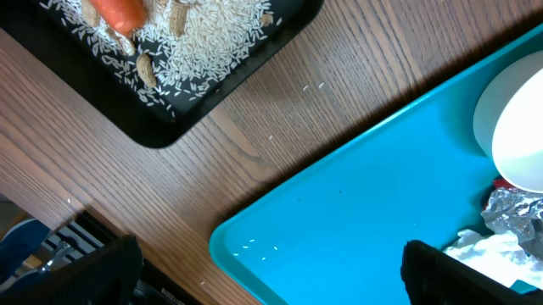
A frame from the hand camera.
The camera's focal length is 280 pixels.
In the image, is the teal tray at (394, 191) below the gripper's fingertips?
no

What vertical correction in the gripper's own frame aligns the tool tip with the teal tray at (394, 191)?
down 8.8 cm

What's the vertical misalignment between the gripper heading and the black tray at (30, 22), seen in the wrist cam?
up 7.0 cm

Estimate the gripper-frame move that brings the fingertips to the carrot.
left 10.2 cm / up 7.6 cm / forward 13.8 cm

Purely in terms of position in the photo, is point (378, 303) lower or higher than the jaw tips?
lower

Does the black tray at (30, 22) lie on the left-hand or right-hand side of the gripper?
left

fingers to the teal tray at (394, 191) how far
22.8 cm

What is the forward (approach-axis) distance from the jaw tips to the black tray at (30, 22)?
17.0 cm

